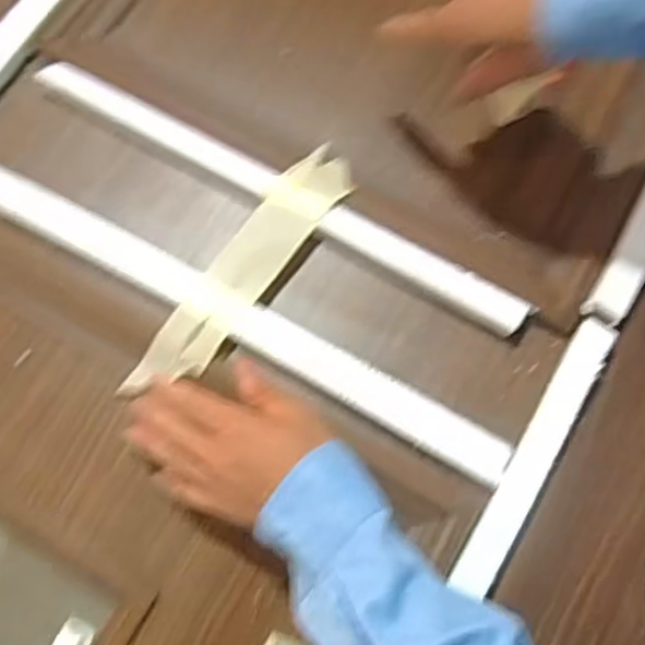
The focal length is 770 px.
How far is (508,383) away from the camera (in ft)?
1.94

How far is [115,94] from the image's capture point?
2.119 feet

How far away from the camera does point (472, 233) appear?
0.63 meters

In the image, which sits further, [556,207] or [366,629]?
[556,207]

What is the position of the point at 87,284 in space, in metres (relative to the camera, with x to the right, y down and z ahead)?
(-0.184, -0.030, 0.604)

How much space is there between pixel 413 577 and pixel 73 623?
0.28 meters

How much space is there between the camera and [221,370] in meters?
0.59

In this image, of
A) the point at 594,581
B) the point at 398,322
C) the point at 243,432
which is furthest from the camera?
the point at 398,322

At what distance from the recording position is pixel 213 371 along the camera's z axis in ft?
1.92

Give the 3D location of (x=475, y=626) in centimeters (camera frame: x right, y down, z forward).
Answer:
(8.3, 16.5, 41.8)

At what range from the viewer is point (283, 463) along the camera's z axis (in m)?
0.49

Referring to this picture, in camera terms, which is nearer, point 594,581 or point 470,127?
point 594,581

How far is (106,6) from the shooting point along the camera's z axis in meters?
0.67

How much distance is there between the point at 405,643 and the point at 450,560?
0.15 meters

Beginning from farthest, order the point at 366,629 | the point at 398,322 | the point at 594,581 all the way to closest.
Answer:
the point at 398,322
the point at 594,581
the point at 366,629

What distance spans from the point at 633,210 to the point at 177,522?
1.427 ft

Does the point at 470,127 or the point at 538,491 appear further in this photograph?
the point at 470,127

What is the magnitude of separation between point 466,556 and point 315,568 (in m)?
0.14

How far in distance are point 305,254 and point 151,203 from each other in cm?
13.5

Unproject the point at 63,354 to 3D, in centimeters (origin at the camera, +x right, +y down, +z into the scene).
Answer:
(-20.0, 2.4, 59.7)

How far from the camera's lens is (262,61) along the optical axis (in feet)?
2.31

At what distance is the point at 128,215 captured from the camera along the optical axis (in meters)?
0.63

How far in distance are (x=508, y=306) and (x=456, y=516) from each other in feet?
0.54
